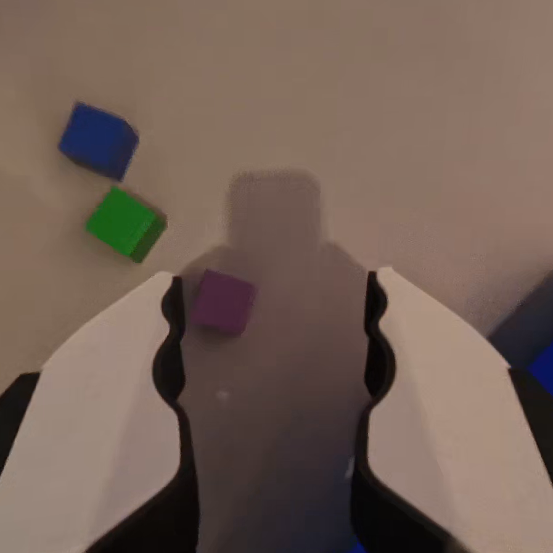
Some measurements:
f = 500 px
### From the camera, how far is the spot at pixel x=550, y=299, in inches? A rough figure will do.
About 10 in

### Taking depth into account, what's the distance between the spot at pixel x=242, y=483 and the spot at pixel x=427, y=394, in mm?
About 186 mm

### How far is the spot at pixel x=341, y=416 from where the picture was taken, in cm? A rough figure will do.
About 25 cm

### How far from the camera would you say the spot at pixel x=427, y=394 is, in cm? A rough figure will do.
About 9 cm

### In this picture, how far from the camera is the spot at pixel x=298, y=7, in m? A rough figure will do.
About 0.27 m

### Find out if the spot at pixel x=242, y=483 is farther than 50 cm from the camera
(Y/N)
N

